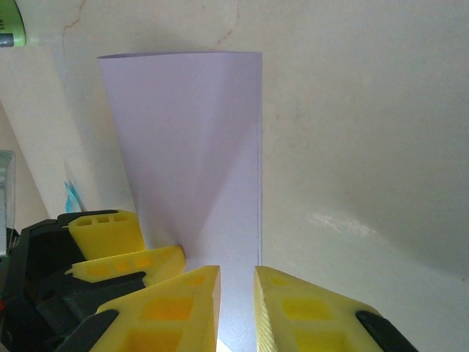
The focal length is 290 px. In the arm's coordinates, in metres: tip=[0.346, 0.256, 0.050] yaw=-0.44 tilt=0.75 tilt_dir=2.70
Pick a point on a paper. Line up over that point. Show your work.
Paper: pixel (187, 109)
Spot straight below the gripper: (298, 228)
Error right in the picture ~ -0.066 m
Error up in the picture ~ 0.037 m
Picture right, in the arm's axes = (cos(yaw), sin(yaw)) = (cos(-0.44), sin(-0.44)) = (0.905, -0.426)
Picture up, in the arm's axes = (-sin(yaw), cos(yaw)) = (0.426, 0.905)
Move = error right * picture right + error up * picture up = -0.066 * (0.905, -0.426) + 0.037 * (0.426, 0.905) = (-0.044, 0.062) m
New position = tip + move = (0.346, 0.256) + (-0.044, 0.062) = (0.302, 0.318) m
Distance to move = sqrt((-0.044)**2 + 0.062**2) = 0.076 m
Lined up already (within 0.02 m)? 0.076 >= 0.02, so no
